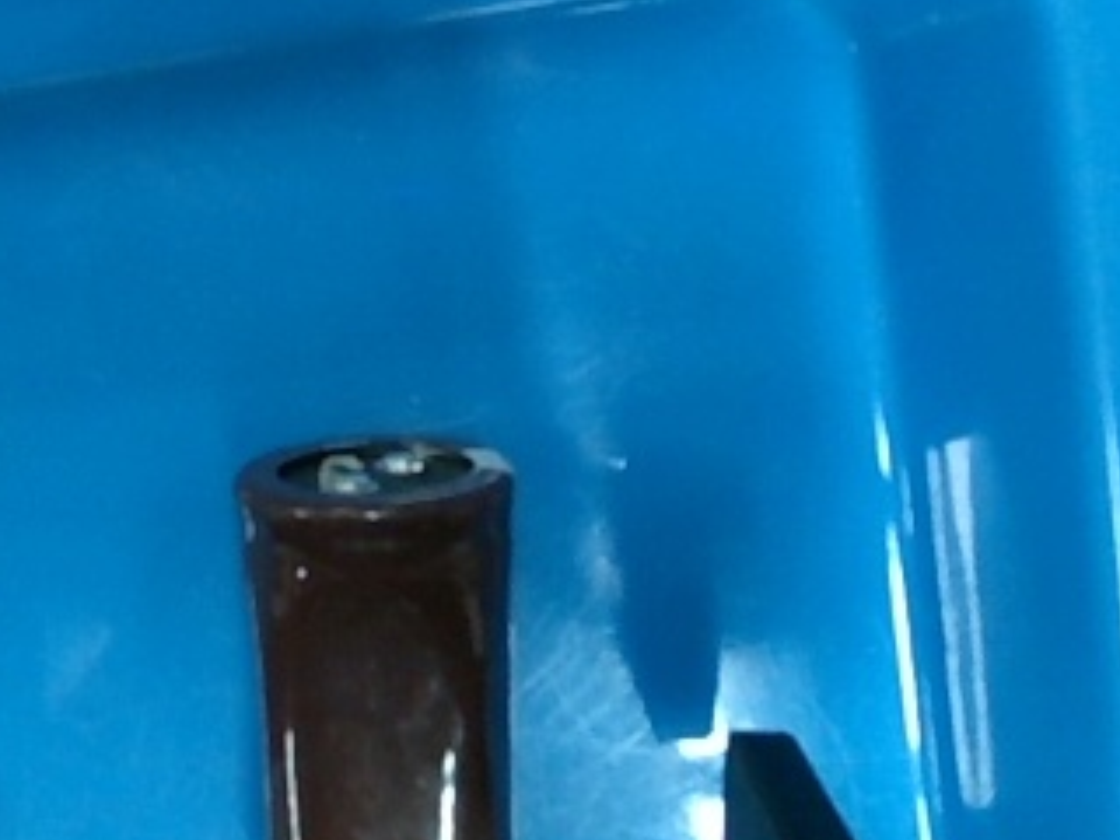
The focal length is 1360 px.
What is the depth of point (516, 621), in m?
0.164
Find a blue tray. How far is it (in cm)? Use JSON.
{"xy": [666, 99], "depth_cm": 15.5}
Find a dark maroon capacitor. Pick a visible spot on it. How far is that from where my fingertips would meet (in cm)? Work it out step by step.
Where the fingertips would meet: at (325, 804), depth: about 16.4 cm
Dark maroon capacitor: at (372, 537), depth: about 13.8 cm
Forward = object depth - fingertip depth = 13.8 - 16.4 = -2.6 cm
Right of the fingertips: about 0.7 cm
Down from the fingertips: about -3.7 cm
Total distance = sqrt(forward^2 + right^2 + down^2) = sqrt((-2.6)^2 + 0.7^2 + (-3.7)^2) = 4.6 cm
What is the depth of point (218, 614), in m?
0.164
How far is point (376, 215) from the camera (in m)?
0.157
